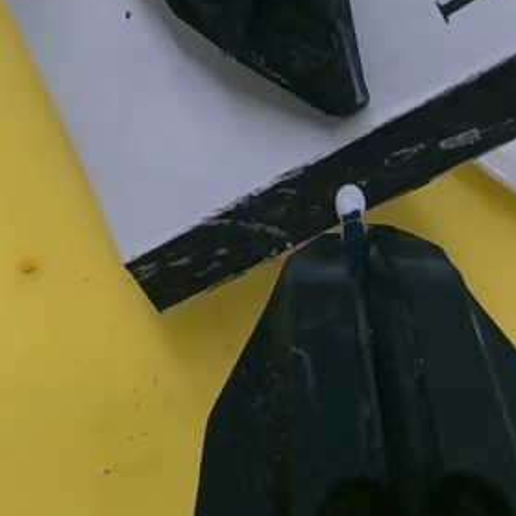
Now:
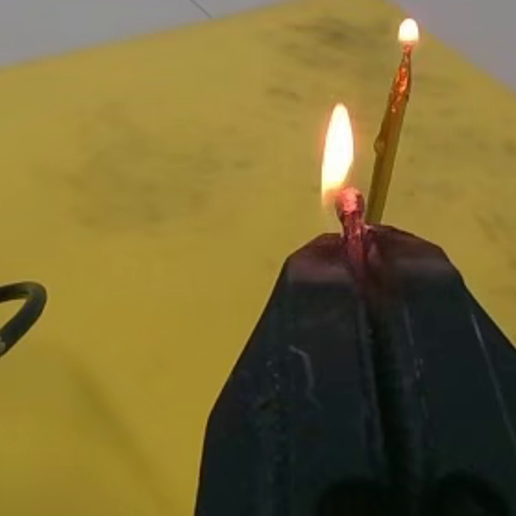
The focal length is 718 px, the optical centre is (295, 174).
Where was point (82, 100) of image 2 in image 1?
out of view
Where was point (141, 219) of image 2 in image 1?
out of view
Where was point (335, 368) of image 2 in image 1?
on the gripper
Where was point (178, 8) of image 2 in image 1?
out of view
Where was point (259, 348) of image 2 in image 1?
on the gripper
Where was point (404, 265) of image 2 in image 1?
on the gripper
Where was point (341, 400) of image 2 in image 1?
on the gripper
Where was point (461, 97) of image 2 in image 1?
out of view
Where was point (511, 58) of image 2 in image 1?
out of view
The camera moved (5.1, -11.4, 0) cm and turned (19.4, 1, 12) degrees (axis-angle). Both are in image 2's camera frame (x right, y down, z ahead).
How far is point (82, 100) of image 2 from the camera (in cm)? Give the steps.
Same point in image 1: out of view, so can't triangulate
Depth ≈ 39.7 cm
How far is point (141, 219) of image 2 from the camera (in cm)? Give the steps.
Same point in image 1: out of view, so can't triangulate
Depth ≈ 33.0 cm
